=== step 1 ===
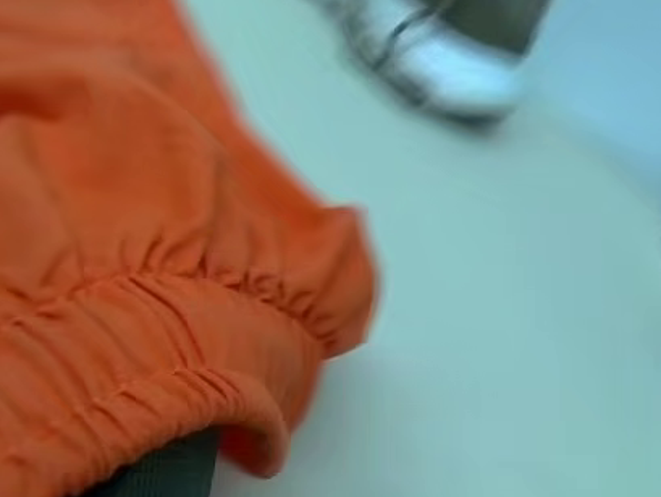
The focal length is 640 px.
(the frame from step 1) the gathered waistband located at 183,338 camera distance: 80 mm
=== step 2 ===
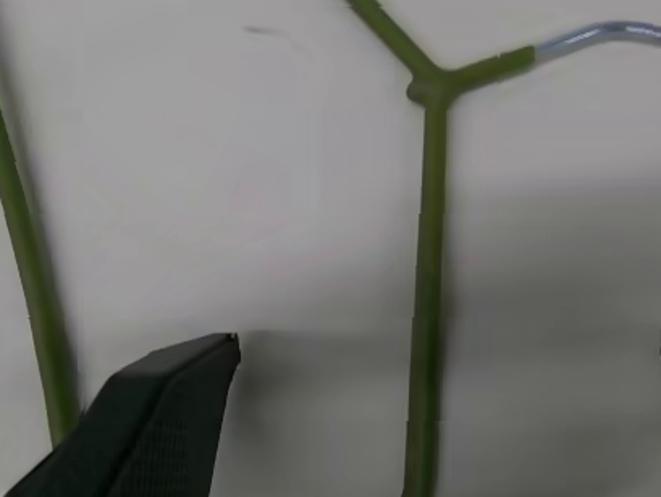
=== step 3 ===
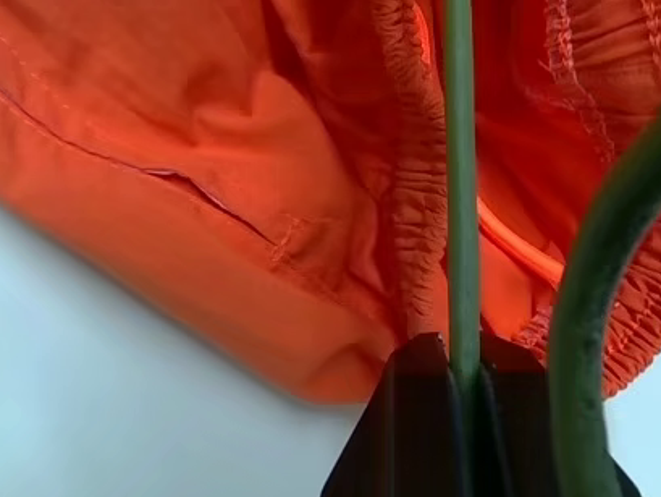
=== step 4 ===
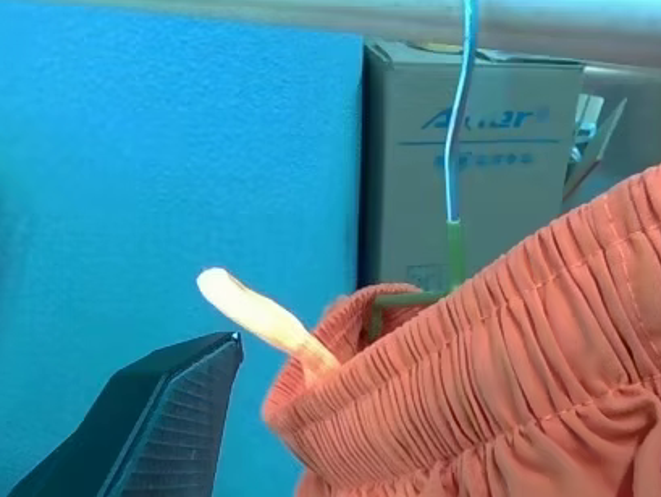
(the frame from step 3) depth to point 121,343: 143 mm
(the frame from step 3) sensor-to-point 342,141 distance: 148 mm
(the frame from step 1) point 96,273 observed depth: 87 mm
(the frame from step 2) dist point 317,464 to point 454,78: 66 mm
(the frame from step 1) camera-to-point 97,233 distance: 96 mm
